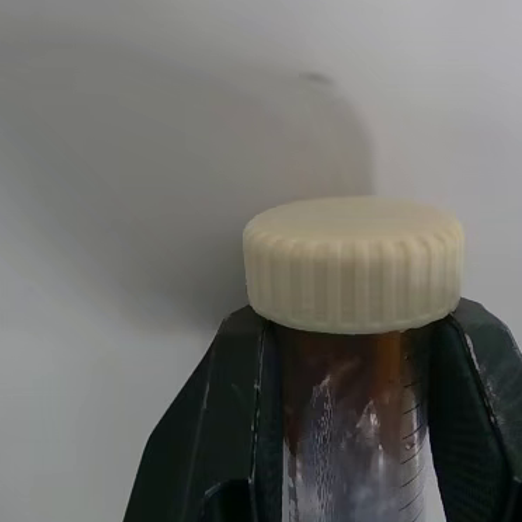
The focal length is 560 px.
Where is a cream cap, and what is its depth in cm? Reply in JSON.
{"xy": [352, 263], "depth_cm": 7.1}
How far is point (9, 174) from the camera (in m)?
0.086
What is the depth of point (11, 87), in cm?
8.2
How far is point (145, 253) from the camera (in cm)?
9.5
